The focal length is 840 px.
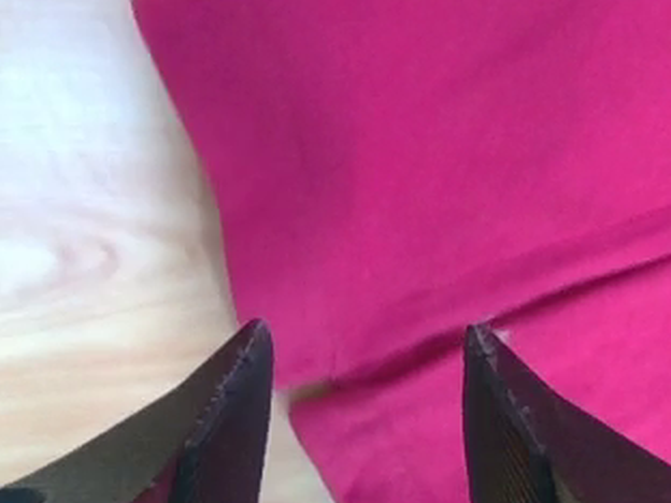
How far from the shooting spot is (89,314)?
0.203m

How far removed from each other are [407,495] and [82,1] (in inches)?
6.25

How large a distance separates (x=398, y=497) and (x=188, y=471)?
0.555 feet

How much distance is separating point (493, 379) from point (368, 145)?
0.287 feet

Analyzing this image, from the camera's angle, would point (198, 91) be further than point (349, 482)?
No

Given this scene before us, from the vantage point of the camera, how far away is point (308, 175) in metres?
0.193

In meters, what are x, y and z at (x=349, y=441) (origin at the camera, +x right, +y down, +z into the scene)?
(0.004, 0.052, 0.230)

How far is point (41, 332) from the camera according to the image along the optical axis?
0.203 m

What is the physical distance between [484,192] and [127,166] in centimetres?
8.3

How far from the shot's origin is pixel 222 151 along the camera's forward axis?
18.6 cm

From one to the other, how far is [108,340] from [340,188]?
0.068 meters

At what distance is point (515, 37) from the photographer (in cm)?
18.4

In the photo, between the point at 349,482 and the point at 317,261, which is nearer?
the point at 317,261

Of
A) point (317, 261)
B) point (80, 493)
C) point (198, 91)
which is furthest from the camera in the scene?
point (317, 261)

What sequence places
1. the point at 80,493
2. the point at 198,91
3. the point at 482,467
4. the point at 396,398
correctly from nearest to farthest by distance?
the point at 80,493 < the point at 482,467 < the point at 198,91 < the point at 396,398

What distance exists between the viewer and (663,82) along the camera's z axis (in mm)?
194

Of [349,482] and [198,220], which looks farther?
[349,482]

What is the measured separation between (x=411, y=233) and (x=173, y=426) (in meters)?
0.116

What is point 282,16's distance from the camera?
0.174m

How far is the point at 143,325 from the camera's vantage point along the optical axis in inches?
8.12

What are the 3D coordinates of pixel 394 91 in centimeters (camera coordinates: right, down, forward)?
(1.3, -3.6, 18.6)

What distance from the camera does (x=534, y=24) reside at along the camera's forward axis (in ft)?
0.600

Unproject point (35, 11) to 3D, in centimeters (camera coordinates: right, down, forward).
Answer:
(-6.0, -4.8, 16.9)
